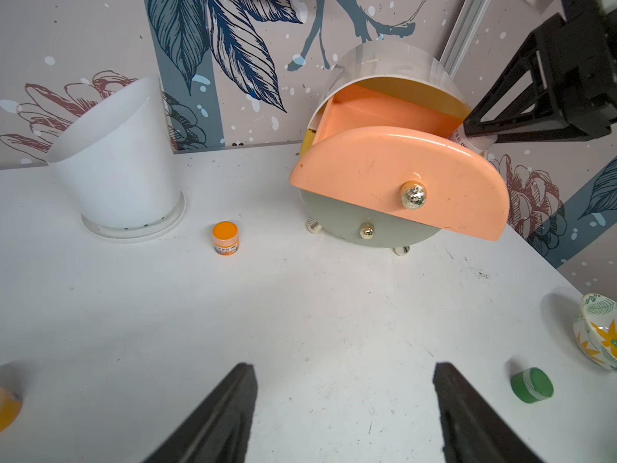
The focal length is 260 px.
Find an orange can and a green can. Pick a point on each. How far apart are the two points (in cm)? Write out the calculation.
Orange can: at (225, 236), depth ≈ 35.2 cm
Green can: at (531, 385), depth ≈ 32.7 cm
Difference across the image ≈ 43.5 cm
Depth difference = 35.2 - 32.7 = 2.5 cm
Straight-line distance = √(difference across the image² + depth difference²) = √(43.5² + 2.5²) = 43.6 cm
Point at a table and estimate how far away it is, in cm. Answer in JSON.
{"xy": [341, 301], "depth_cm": 37.2}
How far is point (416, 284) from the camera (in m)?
0.425
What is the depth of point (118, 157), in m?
0.262
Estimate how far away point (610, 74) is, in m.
0.146
